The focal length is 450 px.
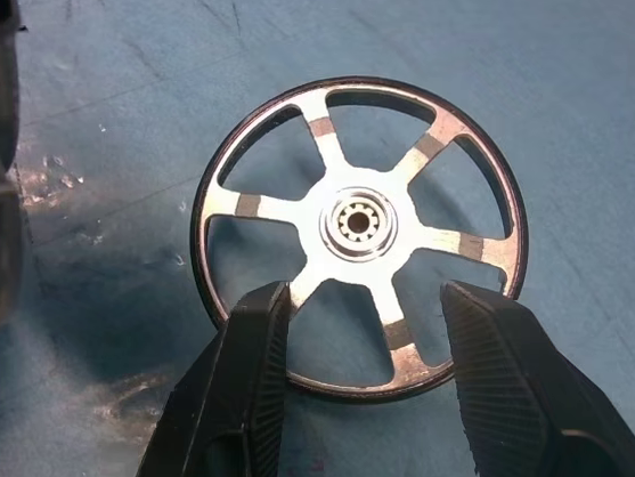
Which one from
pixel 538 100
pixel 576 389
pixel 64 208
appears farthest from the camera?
pixel 538 100

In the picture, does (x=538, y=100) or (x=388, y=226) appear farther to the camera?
(x=538, y=100)

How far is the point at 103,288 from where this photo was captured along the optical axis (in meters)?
0.119

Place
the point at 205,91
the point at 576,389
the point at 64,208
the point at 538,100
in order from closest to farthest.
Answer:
the point at 576,389
the point at 64,208
the point at 205,91
the point at 538,100

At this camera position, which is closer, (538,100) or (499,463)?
(499,463)

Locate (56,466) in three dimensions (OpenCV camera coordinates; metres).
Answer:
(-0.060, 0.052, 0.100)

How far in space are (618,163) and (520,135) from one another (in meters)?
0.044

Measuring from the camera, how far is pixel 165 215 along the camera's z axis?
0.431 ft

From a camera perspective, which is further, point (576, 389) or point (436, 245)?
point (436, 245)

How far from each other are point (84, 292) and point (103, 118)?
57 millimetres

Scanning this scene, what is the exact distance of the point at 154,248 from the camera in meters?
0.127

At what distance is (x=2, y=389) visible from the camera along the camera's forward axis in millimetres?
105

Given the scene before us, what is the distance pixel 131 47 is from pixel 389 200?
0.364ft

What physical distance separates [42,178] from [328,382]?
10.0 centimetres

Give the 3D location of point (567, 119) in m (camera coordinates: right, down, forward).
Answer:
(0.103, -0.049, 0.185)

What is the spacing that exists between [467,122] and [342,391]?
71 millimetres

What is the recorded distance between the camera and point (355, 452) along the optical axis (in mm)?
114

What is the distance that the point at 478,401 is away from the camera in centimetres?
7.9

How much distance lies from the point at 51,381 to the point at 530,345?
0.107m

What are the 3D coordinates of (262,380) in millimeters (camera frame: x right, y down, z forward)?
(-8, 21, 66)

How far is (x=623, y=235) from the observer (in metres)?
0.165

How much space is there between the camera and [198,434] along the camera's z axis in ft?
0.189

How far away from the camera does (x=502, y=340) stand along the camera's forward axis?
0.237ft
